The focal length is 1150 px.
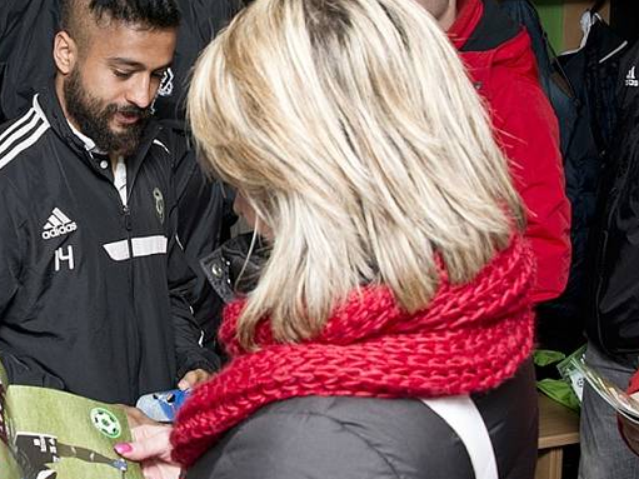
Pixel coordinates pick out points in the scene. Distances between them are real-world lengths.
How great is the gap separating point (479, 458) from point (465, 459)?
0.08 ft

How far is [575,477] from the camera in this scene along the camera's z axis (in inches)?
139

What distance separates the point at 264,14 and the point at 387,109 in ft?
0.56

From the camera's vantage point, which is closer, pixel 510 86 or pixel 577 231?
pixel 510 86

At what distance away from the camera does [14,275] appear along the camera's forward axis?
2058mm

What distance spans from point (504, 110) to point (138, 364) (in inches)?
43.8

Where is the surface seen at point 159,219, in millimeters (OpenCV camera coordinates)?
(-319, -40, 2279)

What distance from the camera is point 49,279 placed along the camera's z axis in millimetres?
2107

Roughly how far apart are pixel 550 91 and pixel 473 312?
2.57 metres

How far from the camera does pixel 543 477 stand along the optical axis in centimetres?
327

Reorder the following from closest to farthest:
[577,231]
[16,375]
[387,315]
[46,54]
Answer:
[387,315], [16,375], [46,54], [577,231]

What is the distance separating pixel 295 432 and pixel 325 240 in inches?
7.6

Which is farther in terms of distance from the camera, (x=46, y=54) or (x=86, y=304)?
(x=46, y=54)

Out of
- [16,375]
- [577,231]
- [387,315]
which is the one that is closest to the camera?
[387,315]

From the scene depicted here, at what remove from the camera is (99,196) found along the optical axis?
2.19m

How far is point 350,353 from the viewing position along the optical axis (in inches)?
44.8

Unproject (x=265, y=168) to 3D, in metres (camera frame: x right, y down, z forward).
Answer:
(-0.06, -0.07, 1.18)

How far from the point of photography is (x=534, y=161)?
2774 mm

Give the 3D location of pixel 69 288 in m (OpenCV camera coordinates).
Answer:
(-0.46, 0.09, 2.12)

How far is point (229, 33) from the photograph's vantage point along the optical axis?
1235 mm

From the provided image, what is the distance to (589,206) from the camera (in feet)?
12.3

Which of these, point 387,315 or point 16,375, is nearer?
point 387,315

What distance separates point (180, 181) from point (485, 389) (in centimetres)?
136
